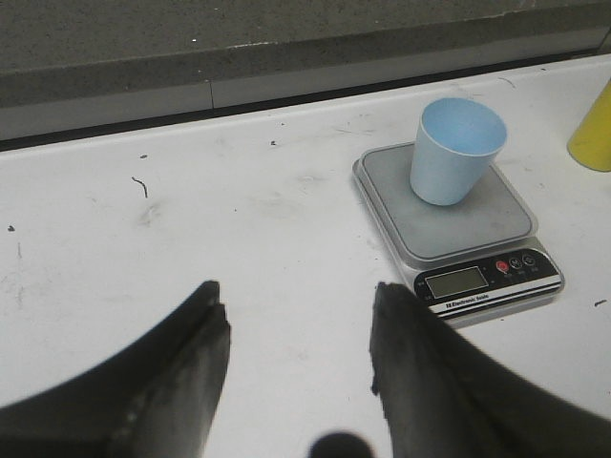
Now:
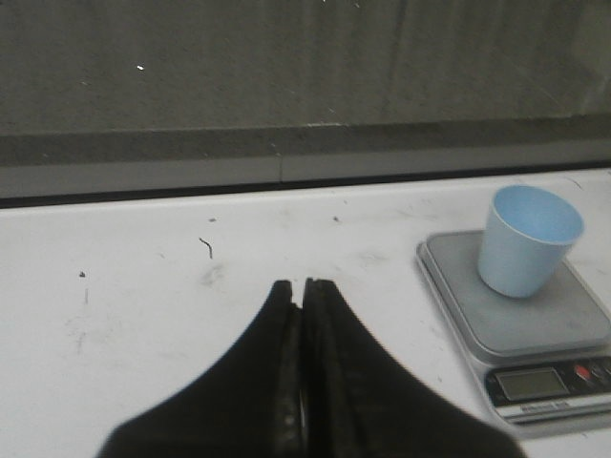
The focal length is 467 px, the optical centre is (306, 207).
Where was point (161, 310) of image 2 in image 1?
[102, 254]
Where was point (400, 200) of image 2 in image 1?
[337, 117]
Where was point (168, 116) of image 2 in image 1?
[78, 48]
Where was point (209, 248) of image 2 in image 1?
[143, 187]
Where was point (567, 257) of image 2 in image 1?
[494, 160]
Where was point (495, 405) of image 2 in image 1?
hidden
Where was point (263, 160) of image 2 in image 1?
[191, 88]
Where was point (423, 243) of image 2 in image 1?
[359, 161]
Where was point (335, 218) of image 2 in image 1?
[272, 143]
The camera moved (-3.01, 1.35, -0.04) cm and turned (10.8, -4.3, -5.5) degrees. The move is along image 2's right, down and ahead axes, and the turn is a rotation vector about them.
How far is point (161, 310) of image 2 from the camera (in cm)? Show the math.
Match in image 1: (102, 254)
Lens distortion: small
With the camera's turn undone = (102, 254) rotated by (-10.8, 4.3, 5.5) degrees = (129, 324)
Parallax in x = 129 − 161 = -32 px
Pixels from centre = 129 − 306 = -177 px
Depth = (focal length × move right − pixels from centre × move ahead) / parallax = (467 × (-3.01) − (-177) × (-0.04)) / (-32) = (-1405.67 − 7.08) / (-32) = -1412.75 / (-32) = 44.1 cm
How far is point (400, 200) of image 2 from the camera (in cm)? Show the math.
Match in image 1: (337, 117)
Lens distortion: small
With the camera's turn undone = (337, 117) rotated by (-10.8, 4.3, 5.5) degrees = (376, 211)
Parallax in x = 376 − 400 = -24 px
Pixels from centre = 376 − 306 = 70 px
Depth = (focal length × move right − pixels from centre × move ahead) / parallax = (467 × (-3.01) − 70 × (-0.04)) / (-24) = (-1405.67 − (-2.8)) / (-24) = -1402.87 / (-24) = 58.5 cm
